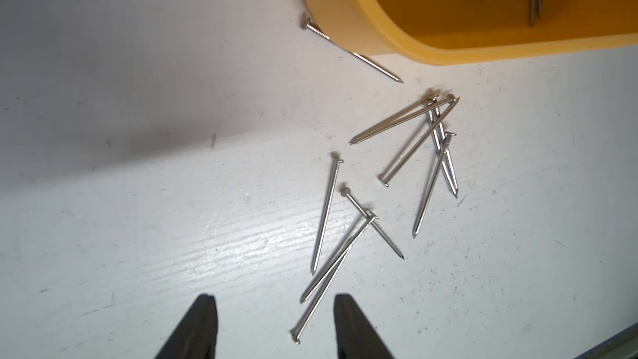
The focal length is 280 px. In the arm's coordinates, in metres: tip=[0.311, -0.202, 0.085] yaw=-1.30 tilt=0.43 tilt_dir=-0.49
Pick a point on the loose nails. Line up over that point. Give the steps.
Loose nails: pixel (400, 165)
Going straight down, the gripper lands at: (241, 218)
Error right in the picture ≈ 0.109 m
Error up in the picture ≈ 0.023 m
Picture right, in the arm's axes = (cos(yaw), sin(yaw)) = (cos(-1.30), sin(-1.30)) = (0.267, -0.964)
Picture up, in the arm's axes = (-sin(yaw), cos(yaw)) = (0.964, 0.267)
Move = error right * picture right + error up * picture up = 0.109 * (0.267, -0.964) + 0.023 * (0.964, 0.267) = (0.051, -0.099) m
Goal = tip + move = (0.311, -0.202) + (0.051, -0.099) = (0.362, -0.301) m
Length of the move = sqrt(0.051^2 + (-0.099)^2) = 0.111 m
Lined up before the move (within 0.02 m)? 0.111 >= 0.02, so no
